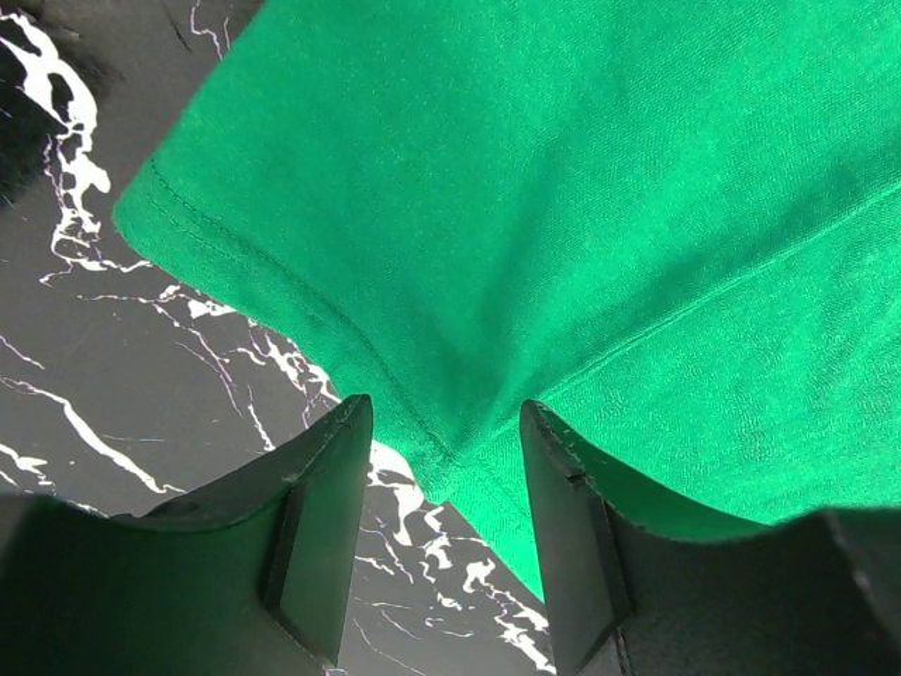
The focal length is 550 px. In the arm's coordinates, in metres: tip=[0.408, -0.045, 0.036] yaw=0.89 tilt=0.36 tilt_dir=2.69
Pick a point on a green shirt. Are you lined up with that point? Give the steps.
Green shirt: pixel (563, 211)
Going straight down, the gripper lands at: (452, 372)
Gap right in the image ≈ 0.029 m
Gap up in the image ≈ 0.050 m
Image right, in the arm's axes = (cos(yaw), sin(yaw)) = (cos(0.89), sin(0.89)) = (0.629, 0.777)
Image up, in the arm's axes = (-sin(yaw), cos(yaw)) = (-0.777, 0.629)
Move = gap right × image right + gap up × image up = 0.029 × (0.629, 0.777) + 0.050 × (-0.777, 0.629) = (-0.021, 0.054) m
New position = tip + move = (0.408, -0.045) + (-0.021, 0.054) = (0.387, 0.009) m
Distance to move = √((-0.021)² + 0.054²) = 0.058 m
Lined up (within 0.02 m)? 0.058 ≥ 0.02, so no
